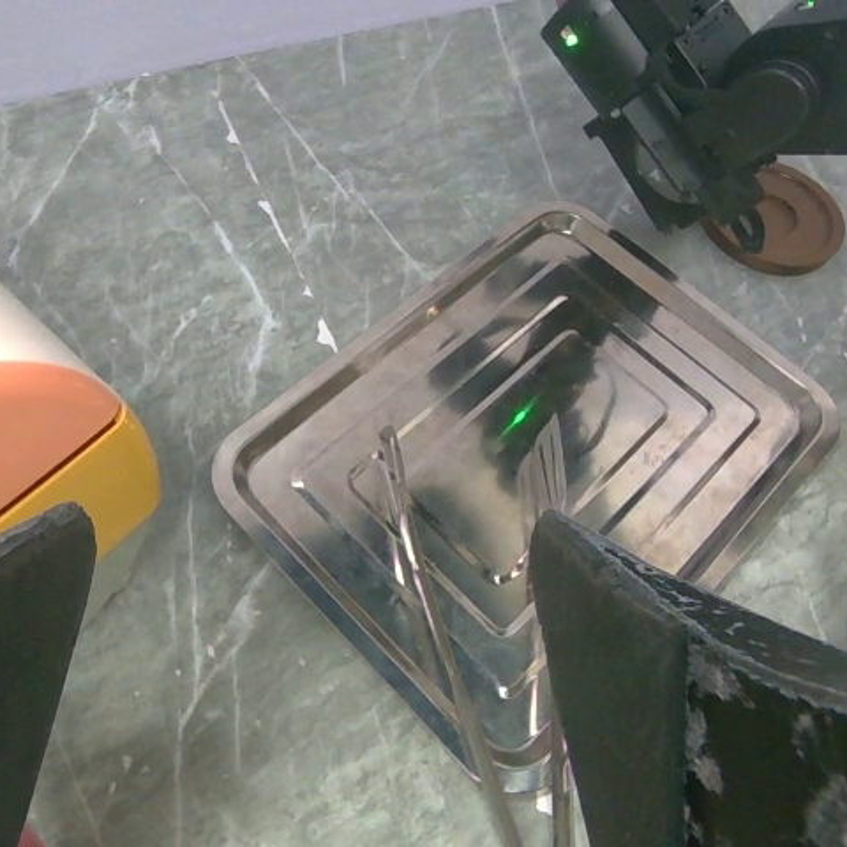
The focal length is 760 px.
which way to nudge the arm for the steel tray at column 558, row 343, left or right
right

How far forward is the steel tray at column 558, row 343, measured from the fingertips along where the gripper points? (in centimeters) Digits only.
29.3

